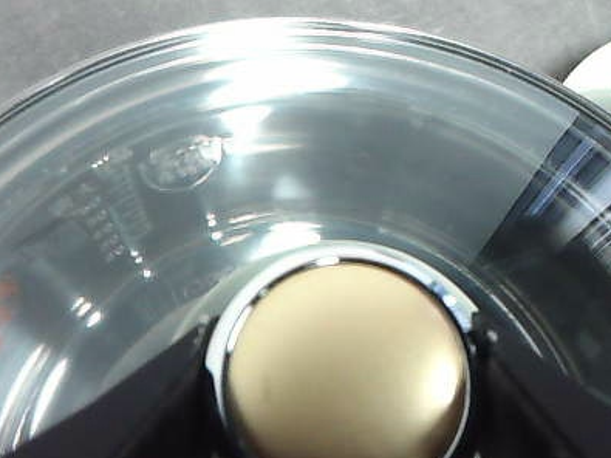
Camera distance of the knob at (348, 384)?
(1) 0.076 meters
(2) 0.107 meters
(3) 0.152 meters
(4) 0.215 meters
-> (2)
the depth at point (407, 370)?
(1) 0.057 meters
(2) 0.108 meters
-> (2)
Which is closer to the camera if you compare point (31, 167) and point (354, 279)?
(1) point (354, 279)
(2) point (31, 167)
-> (1)
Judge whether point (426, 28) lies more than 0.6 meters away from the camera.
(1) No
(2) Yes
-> (1)
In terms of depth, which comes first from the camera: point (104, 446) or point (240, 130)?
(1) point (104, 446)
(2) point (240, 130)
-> (1)
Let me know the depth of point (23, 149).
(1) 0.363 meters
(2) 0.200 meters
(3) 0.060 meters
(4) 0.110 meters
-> (2)
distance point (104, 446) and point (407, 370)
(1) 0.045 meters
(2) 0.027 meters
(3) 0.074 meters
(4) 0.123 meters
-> (1)
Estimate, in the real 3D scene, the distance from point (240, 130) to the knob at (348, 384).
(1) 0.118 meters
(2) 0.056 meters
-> (1)
